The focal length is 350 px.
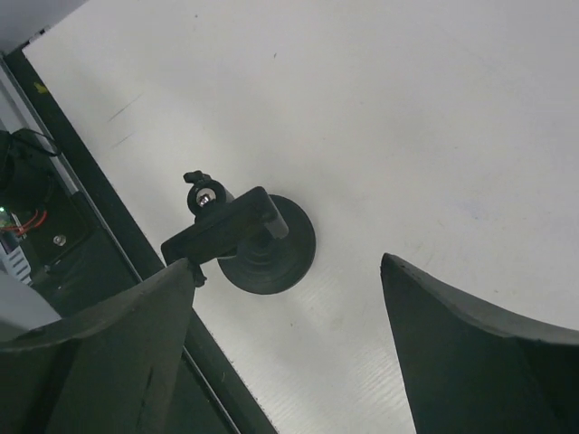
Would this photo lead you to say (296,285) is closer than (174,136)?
Yes

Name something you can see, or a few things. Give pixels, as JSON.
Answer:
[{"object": "stand", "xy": [262, 240]}]

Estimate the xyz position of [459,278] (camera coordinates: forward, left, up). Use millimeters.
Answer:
(362, -174, -58)

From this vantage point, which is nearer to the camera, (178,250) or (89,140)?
(178,250)

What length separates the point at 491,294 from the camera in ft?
1.16

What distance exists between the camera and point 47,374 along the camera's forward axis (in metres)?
0.06

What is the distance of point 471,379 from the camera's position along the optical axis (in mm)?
76

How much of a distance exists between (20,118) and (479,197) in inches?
24.10

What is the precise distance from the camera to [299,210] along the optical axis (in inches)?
15.65

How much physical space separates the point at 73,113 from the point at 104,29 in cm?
14.2

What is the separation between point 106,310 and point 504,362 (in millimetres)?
90

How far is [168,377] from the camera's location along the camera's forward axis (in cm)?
11.6

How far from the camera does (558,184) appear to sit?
0.37m

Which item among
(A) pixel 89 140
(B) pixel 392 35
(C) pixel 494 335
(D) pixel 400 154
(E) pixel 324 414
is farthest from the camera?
(A) pixel 89 140

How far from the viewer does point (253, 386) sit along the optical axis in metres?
0.36

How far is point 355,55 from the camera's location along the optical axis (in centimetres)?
44.7

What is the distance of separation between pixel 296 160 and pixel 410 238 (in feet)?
0.52

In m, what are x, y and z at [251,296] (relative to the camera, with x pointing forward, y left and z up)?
(0.389, 0.044, -0.082)
